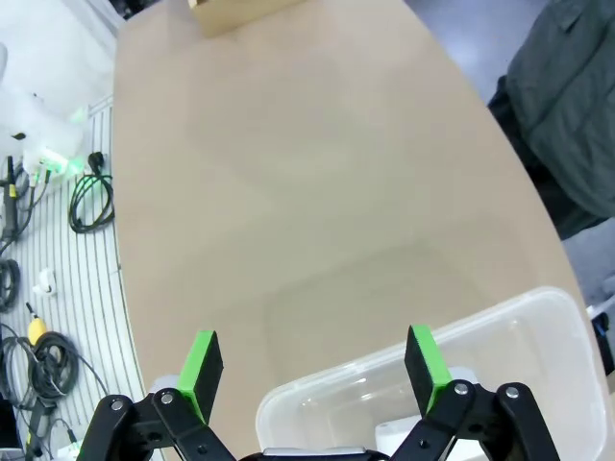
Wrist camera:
How far into the scene is pixel <425, 395>, counting from the camera? Answer in millimeters.

104 millimetres

how far pixel <419, 84> from pixel <573, 137>
Answer in millimeters.

253 millimetres

How far away does pixel <327, 314> sit from the point where this was shot? Answer in millimeters.

408 millimetres

How far away from the viewer does pixel <490, 86> sit? Answer in millimeters.

1478 millimetres

Find the distance between pixel <573, 137> and the camera. Answer in millimeters.

402 millimetres

Is pixel <484, 46> set back farther from the camera than pixel <419, 84>? Return a boolean.

true

How far does the camera sit from pixel <408, 390>? Answer in millimeters.

364 millimetres

